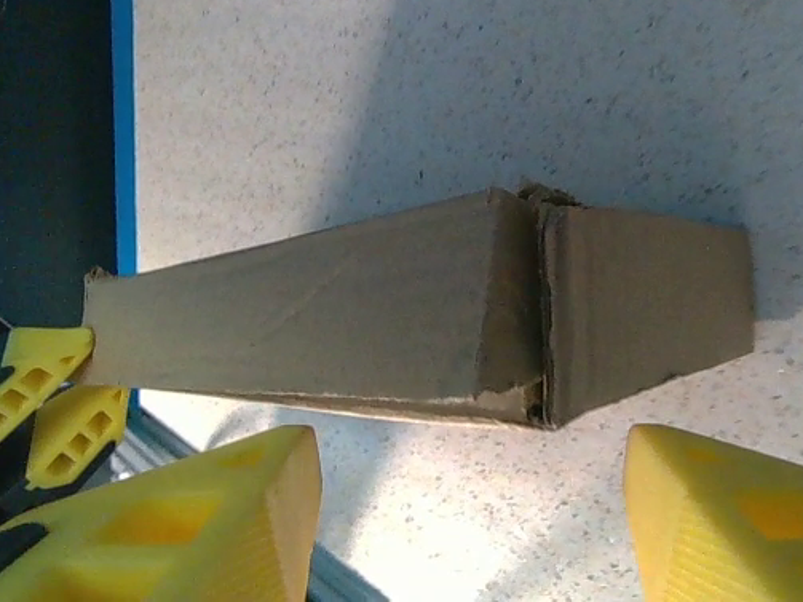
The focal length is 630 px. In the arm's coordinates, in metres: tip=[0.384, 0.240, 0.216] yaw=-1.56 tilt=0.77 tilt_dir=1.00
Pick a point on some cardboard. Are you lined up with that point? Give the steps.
Cardboard: pixel (494, 305)
Going straight down, the gripper lands at: (793, 280)
Offset right in the picture ≈ -0.022 m
Offset up in the picture ≈ 0.015 m, ignoring height (the point only appears below the landing spot because of the viewpoint)
Picture right, in the arm's axes = (cos(yaw), sin(yaw)) = (cos(-1.56), sin(-1.56)) = (0.011, -1.000)
Picture up, in the arm's axes = (-sin(yaw), cos(yaw)) = (1.000, 0.011)
Move = offset right * picture right + offset up * picture up = -0.022 * (0.011, -1.000) + 0.015 * (1.000, 0.011) = (0.015, 0.022) m
Target = tip + move = (0.384, 0.240) + (0.015, 0.022) = (0.399, 0.262) m
Distance to move = sqrt(0.015^2 + 0.022^2) = 0.027 m
Lined up (within 0.02 m)? 0.027 >= 0.02, so no
